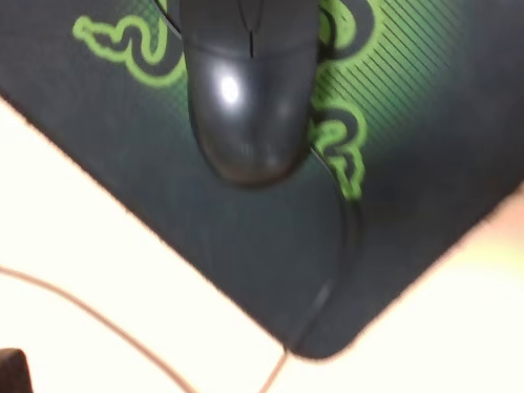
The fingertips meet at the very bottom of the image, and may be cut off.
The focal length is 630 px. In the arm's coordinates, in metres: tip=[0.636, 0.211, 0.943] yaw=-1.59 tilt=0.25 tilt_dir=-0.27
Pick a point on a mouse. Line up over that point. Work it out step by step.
Mouse: at (250, 27)
Where the gripper would land: (250, 230)
Error right in the image ~ -0.001 m
Error up in the image ~ 0.089 m
Image right, in the arm's axes = (cos(yaw), sin(yaw)) = (cos(-1.59), sin(-1.59)) = (-0.019, -1.000)
Image up, in the arm's axes = (-sin(yaw), cos(yaw)) = (1.000, -0.019)
Move = error right * image right + error up * image up = -0.001 * (-0.019, -1.000) + 0.089 * (1.000, -0.019) = (0.089, -0.001) m
New position = tip + move = (0.636, 0.211) + (0.089, -0.001) = (0.725, 0.210) m
Distance to move = sqrt(0.089**2 + (-0.001)**2) = 0.089 m
Already lined up (within 0.02 m)? 0.089 >= 0.02, so no
